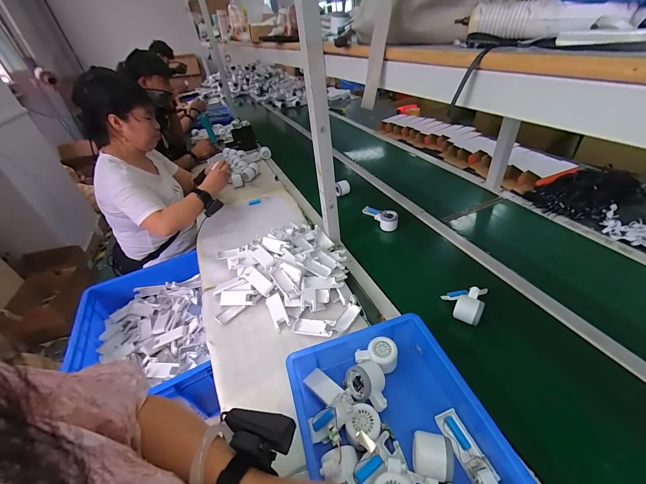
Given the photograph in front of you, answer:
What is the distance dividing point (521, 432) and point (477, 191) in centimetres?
87.8

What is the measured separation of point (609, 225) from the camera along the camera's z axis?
2.789ft

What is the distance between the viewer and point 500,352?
698mm

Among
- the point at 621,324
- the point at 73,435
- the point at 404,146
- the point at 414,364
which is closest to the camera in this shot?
the point at 73,435

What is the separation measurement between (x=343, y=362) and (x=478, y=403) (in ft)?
0.824

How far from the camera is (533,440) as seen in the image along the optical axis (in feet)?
2.028

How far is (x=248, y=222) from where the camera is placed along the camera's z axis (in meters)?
1.090

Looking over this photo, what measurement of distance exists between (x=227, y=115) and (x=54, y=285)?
1.580 meters

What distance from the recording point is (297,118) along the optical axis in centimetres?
237.6

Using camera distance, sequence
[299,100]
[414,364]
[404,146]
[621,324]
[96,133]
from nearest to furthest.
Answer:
1. [414,364]
2. [621,324]
3. [96,133]
4. [404,146]
5. [299,100]

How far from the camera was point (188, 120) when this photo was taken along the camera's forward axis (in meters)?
2.056

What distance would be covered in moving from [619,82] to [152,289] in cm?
119.3

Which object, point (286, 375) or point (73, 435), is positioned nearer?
point (73, 435)

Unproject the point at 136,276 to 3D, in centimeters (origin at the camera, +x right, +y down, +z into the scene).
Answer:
(-67.8, 12.6, 102.0)

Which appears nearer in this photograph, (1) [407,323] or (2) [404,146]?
(1) [407,323]

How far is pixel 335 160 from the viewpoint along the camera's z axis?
4.590 feet

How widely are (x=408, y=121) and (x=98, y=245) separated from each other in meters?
1.762

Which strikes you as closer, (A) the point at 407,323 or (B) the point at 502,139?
(A) the point at 407,323

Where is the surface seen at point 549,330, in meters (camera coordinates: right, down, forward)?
(0.533, 0.208, 0.659)

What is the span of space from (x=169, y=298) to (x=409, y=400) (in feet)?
2.786

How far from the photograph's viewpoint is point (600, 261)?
753 mm

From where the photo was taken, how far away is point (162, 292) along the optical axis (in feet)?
3.286

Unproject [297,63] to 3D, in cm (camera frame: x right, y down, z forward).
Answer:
(-6.6, -46.9, 73.7)
